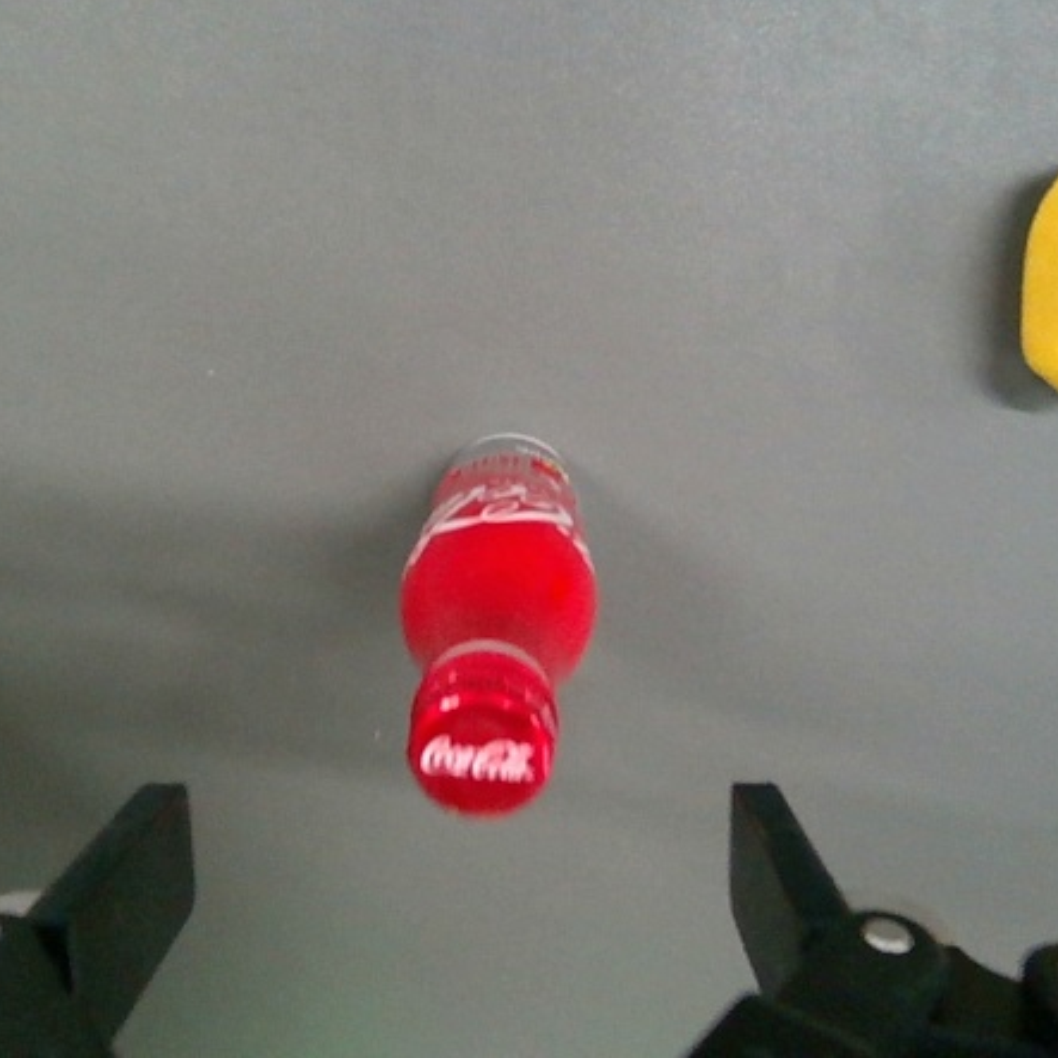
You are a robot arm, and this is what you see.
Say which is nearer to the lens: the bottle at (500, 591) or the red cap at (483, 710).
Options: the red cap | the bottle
the red cap
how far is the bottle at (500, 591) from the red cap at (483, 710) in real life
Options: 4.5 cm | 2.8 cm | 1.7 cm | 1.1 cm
4.5 cm
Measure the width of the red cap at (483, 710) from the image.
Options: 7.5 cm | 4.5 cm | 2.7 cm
2.7 cm
